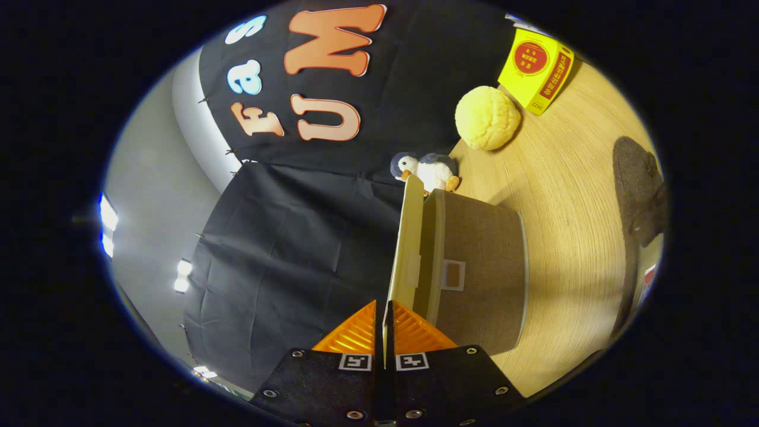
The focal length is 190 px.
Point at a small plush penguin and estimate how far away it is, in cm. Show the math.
Position in the image: (433, 168)
Edges: (391, 173), (456, 175)
Span in pixels = √((456 - 391)² + (175 - 173)²) = 65 px
Actual span ≈ 19.3 cm
Depth = focal length × actual span / span in pixels = 190 × 19.3 / 65 = 56.4 cm
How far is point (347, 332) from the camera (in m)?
0.093
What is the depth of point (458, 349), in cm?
6.6
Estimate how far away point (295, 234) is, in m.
0.938
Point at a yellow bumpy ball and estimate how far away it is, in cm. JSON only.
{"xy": [488, 117], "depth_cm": 27.8}
